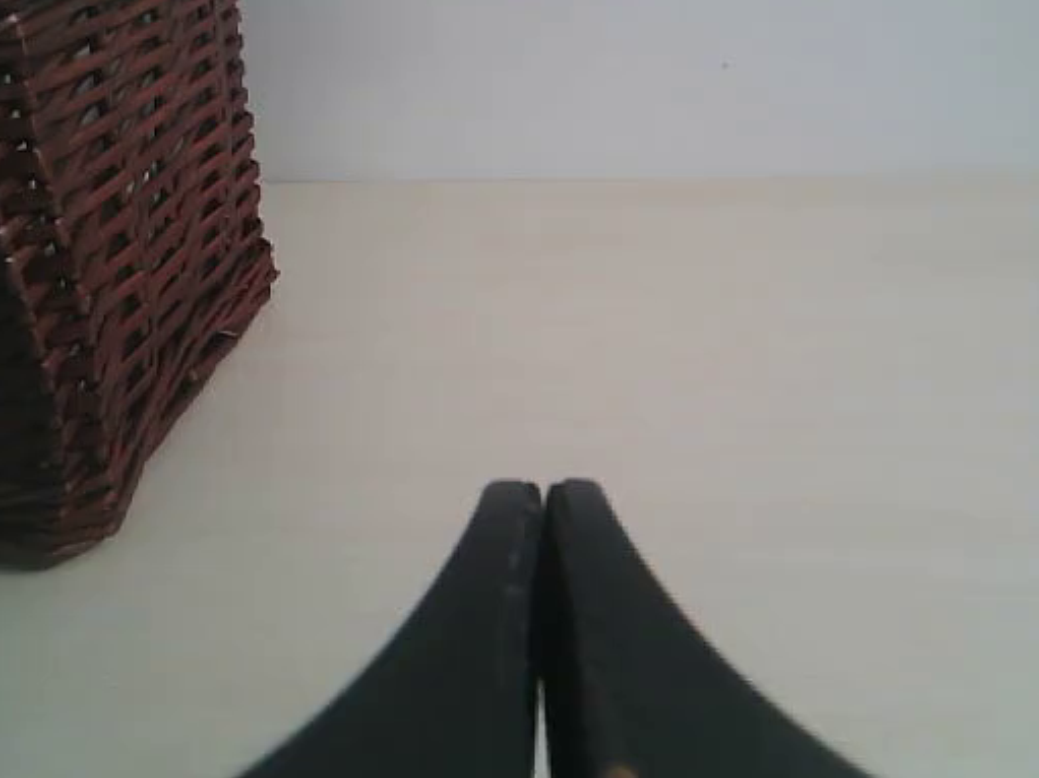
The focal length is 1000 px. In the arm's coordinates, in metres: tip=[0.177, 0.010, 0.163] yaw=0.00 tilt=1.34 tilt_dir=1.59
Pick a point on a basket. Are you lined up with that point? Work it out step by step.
Basket: pixel (82, 265)
Spot straight below the gripper: below the image
Error right in the image ≈ -0.160 m
Error up in the image ≈ 0.213 m
Image right, in the arm's axes = (cos(yaw), sin(yaw)) = (cos(0.00), sin(0.00)) = (1.000, 0.000)
Image up, in the arm's axes = (-sin(yaw), cos(yaw)) = (0.000, 1.000)
Move = error right × image right + error up × image up = -0.160 × (1.000, 0.000) + 0.213 × (0.000, 1.000) = (-0.160, 0.213) m
New position = tip + move = (0.177, 0.010) + (-0.160, 0.213) = (0.017, 0.223) m
Distance to move = √((-0.160)² + 0.213²) = 0.266 m
Lined up (within 0.02 m)? 0.266 ≥ 0.02, so no
